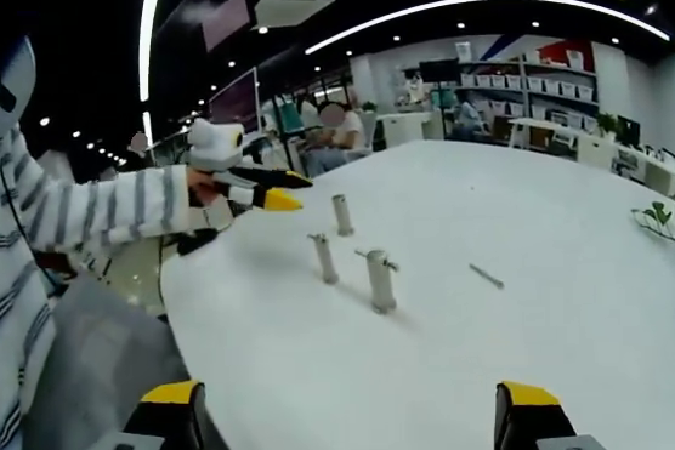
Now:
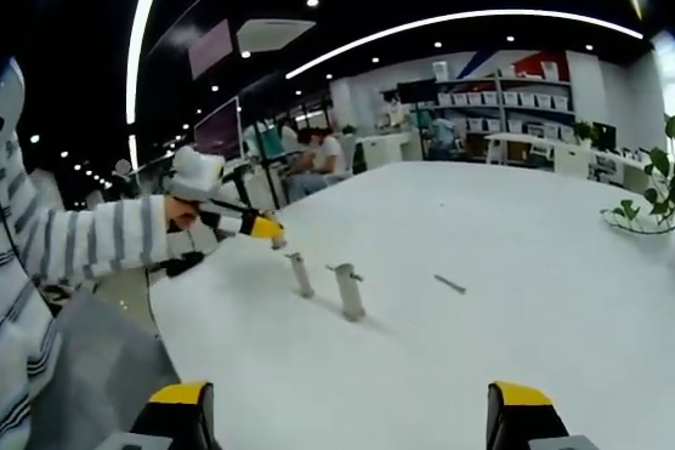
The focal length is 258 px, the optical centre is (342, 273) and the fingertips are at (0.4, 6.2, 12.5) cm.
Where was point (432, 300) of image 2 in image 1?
[465, 292]
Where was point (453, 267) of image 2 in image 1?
[484, 256]
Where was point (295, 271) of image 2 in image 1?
[319, 253]
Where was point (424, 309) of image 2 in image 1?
[458, 303]
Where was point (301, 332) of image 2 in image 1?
[320, 320]
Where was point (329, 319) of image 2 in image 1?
[353, 308]
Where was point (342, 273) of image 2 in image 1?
[374, 260]
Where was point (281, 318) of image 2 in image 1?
[300, 304]
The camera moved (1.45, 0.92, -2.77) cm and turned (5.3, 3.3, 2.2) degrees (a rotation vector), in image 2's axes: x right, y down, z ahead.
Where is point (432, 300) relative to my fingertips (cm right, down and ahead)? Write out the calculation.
Match in image 1: (465, 292)
Lens distortion: too large to triangulate
Estimated depth ≈ 28.7 cm
Right of the camera ≈ 10.5 cm
Down from the camera ≈ 3.1 cm
Offset = (right, down, depth) − fingertips = (10.5, 3.1, 28.7) − (0.4, 6.2, 12.5) = (10.1, -3.1, 16.2) cm
Would the fingertips close on that exact spot? no
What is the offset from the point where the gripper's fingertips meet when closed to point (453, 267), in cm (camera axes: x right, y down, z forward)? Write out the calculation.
Match in image 1: (484, 256)
Lens distortion: too large to triangulate
Estimated depth ≈ 33.3 cm
Right of the camera ≈ 15.2 cm
Down from the camera ≈ -0.9 cm
Offset = (right, down, depth) − fingertips = (15.2, -0.9, 33.3) − (0.4, 6.2, 12.5) = (14.8, -7.1, 20.8) cm
Would the fingertips close on that exact spot? no
